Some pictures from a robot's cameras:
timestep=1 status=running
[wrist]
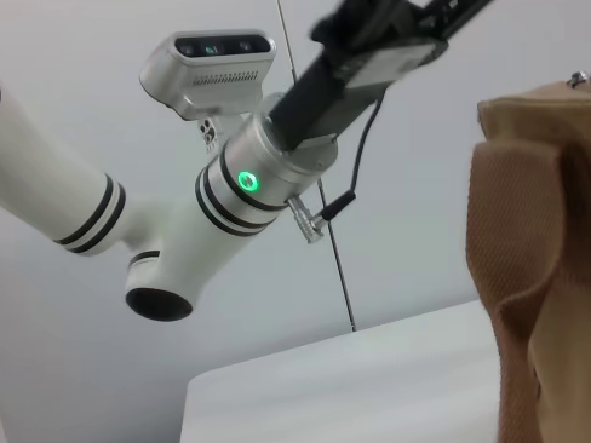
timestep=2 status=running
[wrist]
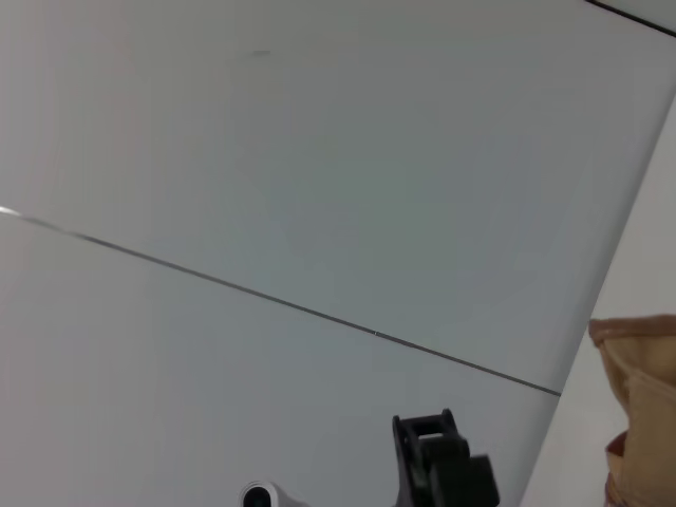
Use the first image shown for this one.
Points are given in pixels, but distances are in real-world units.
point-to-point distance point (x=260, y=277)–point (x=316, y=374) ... 6 inches
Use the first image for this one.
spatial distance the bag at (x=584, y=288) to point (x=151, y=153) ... 22 inches
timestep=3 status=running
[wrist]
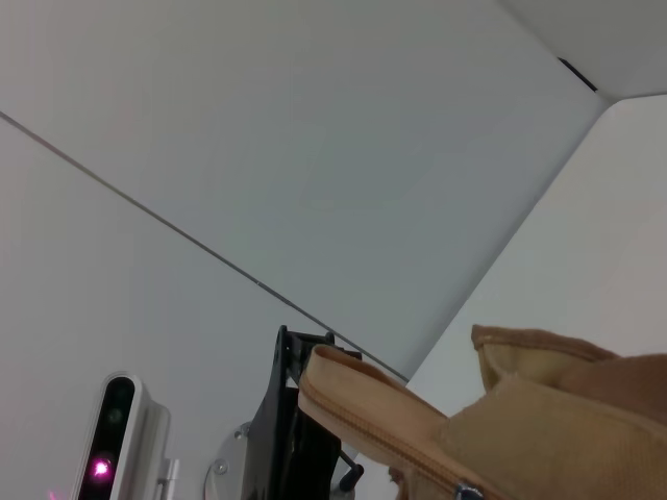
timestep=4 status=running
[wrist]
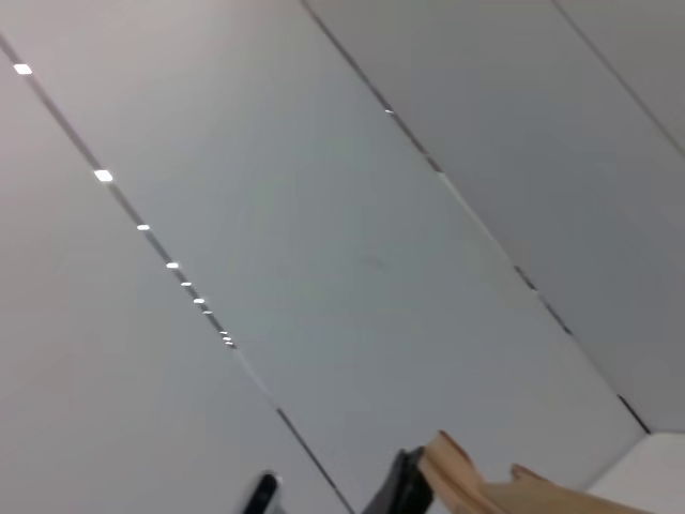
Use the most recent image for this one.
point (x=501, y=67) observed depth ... 32 inches
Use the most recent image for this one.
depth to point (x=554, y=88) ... 31 inches
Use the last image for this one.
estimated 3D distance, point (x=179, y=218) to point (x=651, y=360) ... 26 inches
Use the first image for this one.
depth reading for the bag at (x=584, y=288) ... 11 inches
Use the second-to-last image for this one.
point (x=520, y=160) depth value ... 28 inches
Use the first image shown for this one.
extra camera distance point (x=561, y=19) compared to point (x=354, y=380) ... 5 inches
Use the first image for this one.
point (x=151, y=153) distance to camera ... 31 inches
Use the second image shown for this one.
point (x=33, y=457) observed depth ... 26 inches
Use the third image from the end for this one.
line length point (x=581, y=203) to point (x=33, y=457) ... 25 inches
